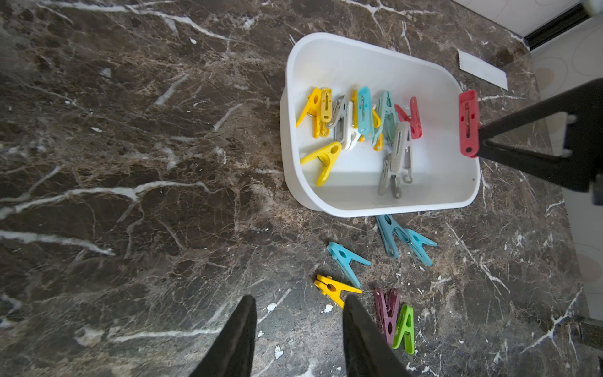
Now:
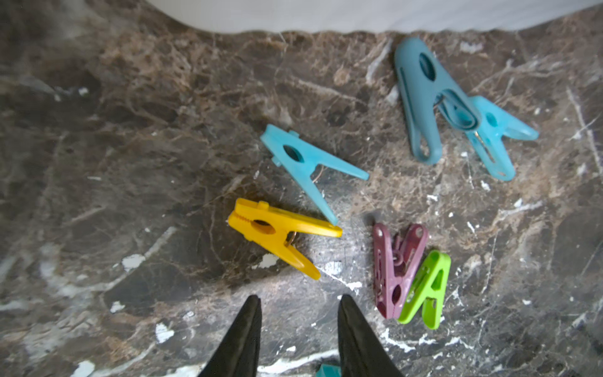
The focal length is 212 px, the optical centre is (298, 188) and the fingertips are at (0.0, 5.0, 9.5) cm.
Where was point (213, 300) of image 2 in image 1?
[303, 332]
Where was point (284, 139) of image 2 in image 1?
[338, 247]
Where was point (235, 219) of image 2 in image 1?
[320, 283]
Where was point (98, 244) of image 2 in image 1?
[259, 297]
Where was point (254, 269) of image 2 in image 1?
[321, 313]
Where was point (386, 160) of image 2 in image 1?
[376, 255]
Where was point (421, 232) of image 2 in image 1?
[396, 293]
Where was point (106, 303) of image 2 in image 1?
[257, 331]
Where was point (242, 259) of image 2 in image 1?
[316, 307]
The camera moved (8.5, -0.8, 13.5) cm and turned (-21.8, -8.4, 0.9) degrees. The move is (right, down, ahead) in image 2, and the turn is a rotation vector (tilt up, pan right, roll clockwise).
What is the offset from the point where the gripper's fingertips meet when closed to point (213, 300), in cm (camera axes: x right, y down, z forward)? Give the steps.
Same point in image 1: (303, 332)
Lens distortion: small
Corrected for the turn = (303, 332) rotated by (21.8, 8.4, -0.9) degrees = (333, 235)
Shift in x = 333 - 213 = 120 px
Pixels from centre = 333 - 298 = 35 px
Depth = (focal length * move right - pixels from centre * move ahead) / shift = (212 * 8.5 - 35 * 13.5) / 120 = (1802 - 472.5) / 120 = 1329.5 / 120 = 11.1 cm
Right of the camera ≈ -4.4 cm
Down from the camera ≈ 5.5 cm
From the fingertips = (right, down, depth) - fingertips = (-4.4, 5.5, 11.1) - (0.0, 5.0, 9.5) = (-4.4, 0.5, 1.6) cm
Between the fingers? maybe
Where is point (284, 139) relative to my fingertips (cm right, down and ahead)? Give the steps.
Same point in image 1: (338, 247)
Lens distortion: small
Corrected for the turn = (338, 247) rotated by (21.8, 8.4, -0.9) degrees = (370, 164)
Shift in x = 370 - 284 = 86 px
Pixels from centre = 370 - 298 = 72 px
Depth = (focal length * move right - pixels from centre * move ahead) / shift = (212 * 8.5 - 72 * 13.5) / 86 = (1802 - 972) / 86 = 830 / 86 = 9.7 cm
Right of the camera = (x - centre x) * depth / focal length = (284 - 298) * 9.7 / 212 = -0.6 cm
Down from the camera = (y - centre y) * depth / focal length = (139 - 188) * 9.7 / 212 = -2.2 cm
From the fingertips = (right, down, depth) - fingertips = (-0.6, -2.2, 9.7) - (0.0, 5.0, 9.5) = (-0.6, -7.2, 0.2) cm
Between the fingers? no
